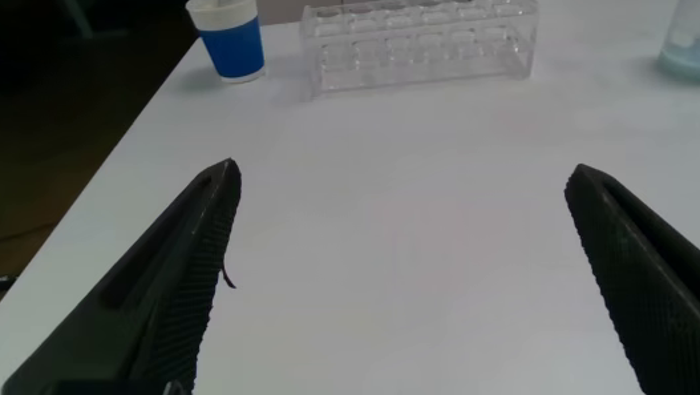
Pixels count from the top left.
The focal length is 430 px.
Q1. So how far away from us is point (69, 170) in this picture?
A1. Its depth is about 1.871 meters.

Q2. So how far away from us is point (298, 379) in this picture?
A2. Its depth is about 0.238 meters.

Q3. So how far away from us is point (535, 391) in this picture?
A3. Its depth is about 0.215 meters.

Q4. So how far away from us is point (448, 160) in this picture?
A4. Its depth is about 0.362 meters.

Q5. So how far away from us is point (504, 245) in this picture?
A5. Its depth is about 0.287 meters.

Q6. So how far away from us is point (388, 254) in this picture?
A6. Its depth is about 0.294 meters.

